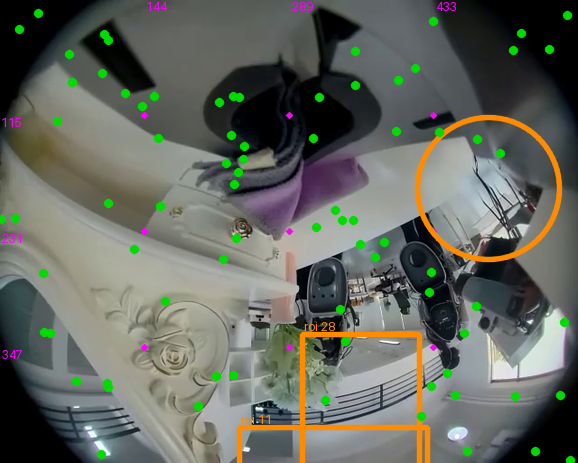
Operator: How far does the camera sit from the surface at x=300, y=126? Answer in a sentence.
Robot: It's 0.081 metres away.
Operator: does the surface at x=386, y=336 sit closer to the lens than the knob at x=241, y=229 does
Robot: No
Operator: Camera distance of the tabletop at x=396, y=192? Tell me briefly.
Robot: Maybe 0.146 metres.
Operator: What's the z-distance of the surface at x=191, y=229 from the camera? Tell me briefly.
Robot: About 0.113 metres from the camera.
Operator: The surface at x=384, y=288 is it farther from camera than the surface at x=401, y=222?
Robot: Yes
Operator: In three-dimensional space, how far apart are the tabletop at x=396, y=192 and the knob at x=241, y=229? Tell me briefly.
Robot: Best guess: 0.193 metres.
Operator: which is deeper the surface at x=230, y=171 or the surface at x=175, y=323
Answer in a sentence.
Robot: The surface at x=175, y=323 is further.
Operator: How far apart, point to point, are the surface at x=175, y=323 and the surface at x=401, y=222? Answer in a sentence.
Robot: My estimate is 0.388 metres.
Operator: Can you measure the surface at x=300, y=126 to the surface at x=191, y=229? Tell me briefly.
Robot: Just about 0.127 metres.
